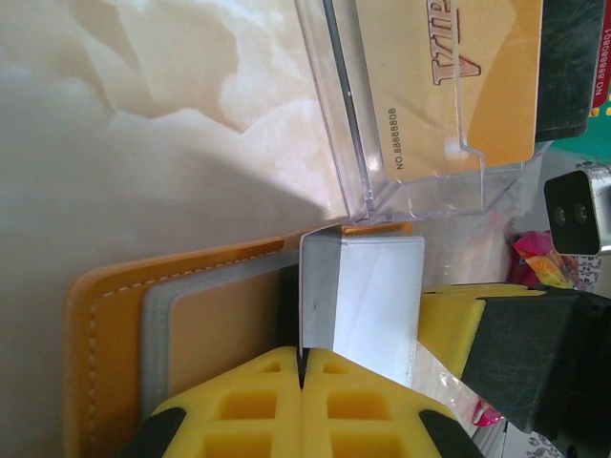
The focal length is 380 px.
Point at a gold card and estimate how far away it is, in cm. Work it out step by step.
Location: (408, 43)
Endpoints: (371, 90), (537, 90)
Span in the image = 537 - 371 = 166 px
Real span: about 5.5 cm
Depth = focal length * real span / span in the image = 380 * 5.5 / 166 = 12.6 cm
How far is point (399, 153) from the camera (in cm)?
15.0
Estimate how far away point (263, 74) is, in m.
0.105
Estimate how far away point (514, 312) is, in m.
0.155
